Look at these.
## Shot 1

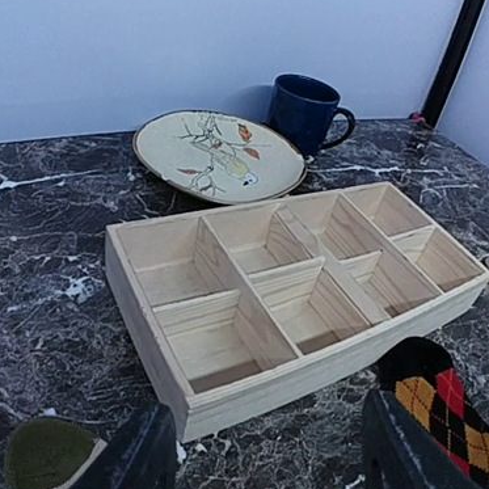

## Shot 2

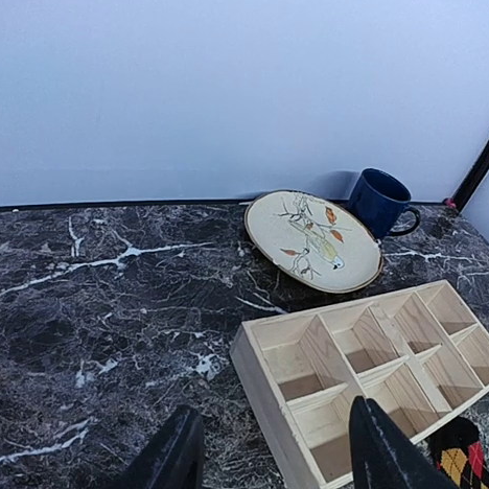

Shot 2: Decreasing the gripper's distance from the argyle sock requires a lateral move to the right.
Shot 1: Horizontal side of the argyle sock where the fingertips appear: left
